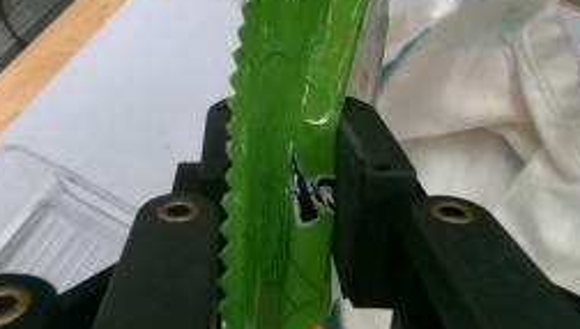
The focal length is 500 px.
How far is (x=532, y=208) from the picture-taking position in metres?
0.368

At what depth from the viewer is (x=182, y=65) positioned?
0.462 m

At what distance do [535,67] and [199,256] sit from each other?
38.0cm

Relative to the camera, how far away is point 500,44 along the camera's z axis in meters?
0.393

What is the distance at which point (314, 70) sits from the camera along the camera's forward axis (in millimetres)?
99

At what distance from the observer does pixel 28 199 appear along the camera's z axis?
0.379 metres

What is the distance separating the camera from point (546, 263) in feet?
1.172

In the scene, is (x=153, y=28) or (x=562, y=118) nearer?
(x=562, y=118)

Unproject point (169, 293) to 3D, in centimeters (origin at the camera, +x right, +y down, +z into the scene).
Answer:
(-1.5, 1.6, 6.1)

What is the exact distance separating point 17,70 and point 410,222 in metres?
0.486

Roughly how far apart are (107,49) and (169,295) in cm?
45.0

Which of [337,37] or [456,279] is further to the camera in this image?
[337,37]

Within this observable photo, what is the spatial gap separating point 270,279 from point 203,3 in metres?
0.461

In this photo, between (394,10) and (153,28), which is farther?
(394,10)

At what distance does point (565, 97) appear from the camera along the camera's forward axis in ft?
1.241

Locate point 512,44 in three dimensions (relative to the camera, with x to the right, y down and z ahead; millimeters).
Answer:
(167, -91, 388)

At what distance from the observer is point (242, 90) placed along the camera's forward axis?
78 millimetres
